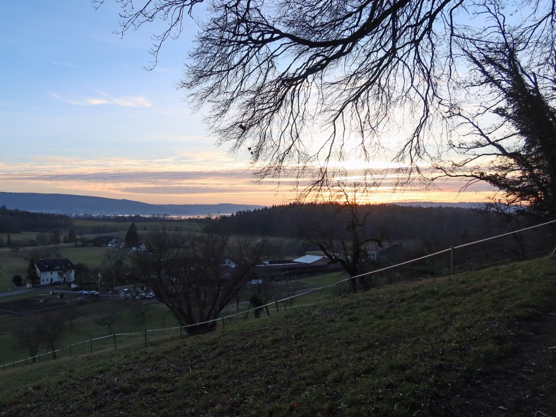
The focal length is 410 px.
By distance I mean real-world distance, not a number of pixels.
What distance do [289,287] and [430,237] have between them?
11031 millimetres

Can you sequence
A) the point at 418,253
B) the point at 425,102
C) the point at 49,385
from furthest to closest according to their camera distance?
1. the point at 418,253
2. the point at 49,385
3. the point at 425,102

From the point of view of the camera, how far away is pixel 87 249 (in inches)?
2795

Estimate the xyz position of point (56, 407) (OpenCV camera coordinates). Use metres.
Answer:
(-3.43, 3.09, 6.29)

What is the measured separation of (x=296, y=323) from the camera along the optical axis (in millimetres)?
8188

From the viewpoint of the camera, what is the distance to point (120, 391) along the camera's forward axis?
6.18 m

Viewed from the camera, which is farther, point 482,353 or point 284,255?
point 284,255

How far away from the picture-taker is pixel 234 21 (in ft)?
16.0

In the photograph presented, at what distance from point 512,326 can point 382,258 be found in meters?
22.6

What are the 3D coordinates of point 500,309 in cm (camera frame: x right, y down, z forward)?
(322, 147, 588)

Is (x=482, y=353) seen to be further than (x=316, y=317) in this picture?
No

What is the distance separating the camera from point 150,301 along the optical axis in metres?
40.3

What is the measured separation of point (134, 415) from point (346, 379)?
106 inches

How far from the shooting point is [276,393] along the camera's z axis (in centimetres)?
467

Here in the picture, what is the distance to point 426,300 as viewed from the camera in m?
7.70

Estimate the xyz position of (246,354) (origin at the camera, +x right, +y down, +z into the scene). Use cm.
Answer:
(-51, 238, 661)

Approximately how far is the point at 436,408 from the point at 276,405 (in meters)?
1.63

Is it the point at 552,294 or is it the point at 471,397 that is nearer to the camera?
the point at 471,397

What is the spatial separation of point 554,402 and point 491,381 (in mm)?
568

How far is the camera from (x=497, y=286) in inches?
290

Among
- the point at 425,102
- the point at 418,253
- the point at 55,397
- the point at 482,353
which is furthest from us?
the point at 418,253

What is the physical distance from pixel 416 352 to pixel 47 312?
37.1 m

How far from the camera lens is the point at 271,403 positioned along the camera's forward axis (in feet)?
14.5
